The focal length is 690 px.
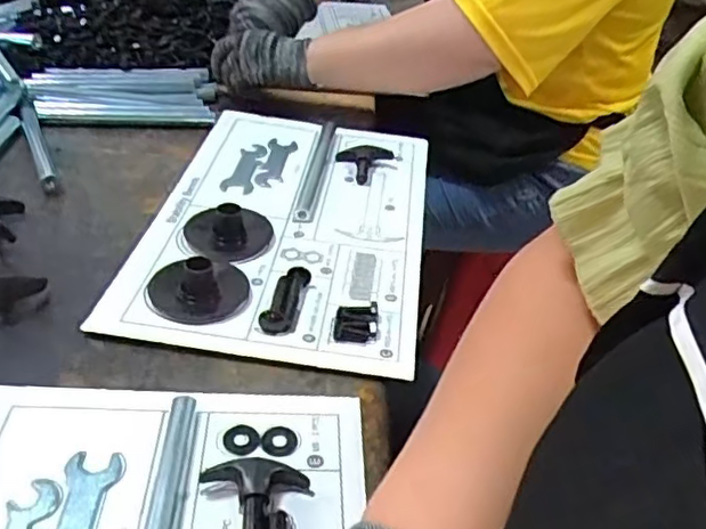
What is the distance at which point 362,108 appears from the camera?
853 mm

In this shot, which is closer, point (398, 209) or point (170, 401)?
point (170, 401)

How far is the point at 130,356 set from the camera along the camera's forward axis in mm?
458

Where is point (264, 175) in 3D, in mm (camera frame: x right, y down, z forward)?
(-86, -86, 670)

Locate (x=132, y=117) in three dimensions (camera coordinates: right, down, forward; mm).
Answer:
(-232, -155, 732)

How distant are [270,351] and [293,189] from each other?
223 millimetres

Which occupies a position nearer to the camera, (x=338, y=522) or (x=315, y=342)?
(x=338, y=522)

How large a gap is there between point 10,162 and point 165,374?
1.022 ft

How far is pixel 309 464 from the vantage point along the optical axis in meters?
0.398

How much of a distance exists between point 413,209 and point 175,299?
0.813 ft

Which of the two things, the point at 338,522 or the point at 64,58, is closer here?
the point at 338,522

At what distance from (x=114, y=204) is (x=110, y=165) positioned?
0.269 ft

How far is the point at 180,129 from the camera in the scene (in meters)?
0.736

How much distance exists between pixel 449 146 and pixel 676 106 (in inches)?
26.80

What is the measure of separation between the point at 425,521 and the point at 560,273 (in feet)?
0.465

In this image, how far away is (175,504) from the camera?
1.217 ft

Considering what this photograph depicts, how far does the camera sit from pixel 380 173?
68.9 cm

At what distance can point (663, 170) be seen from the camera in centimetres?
23.7

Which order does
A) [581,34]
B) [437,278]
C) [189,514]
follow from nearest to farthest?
[189,514] → [581,34] → [437,278]

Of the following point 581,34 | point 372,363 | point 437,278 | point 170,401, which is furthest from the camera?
point 437,278

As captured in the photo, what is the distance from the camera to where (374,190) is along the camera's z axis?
0.665 meters

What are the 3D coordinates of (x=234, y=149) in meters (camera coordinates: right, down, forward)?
(-0.121, -0.117, 0.709)

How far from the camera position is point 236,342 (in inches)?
18.70
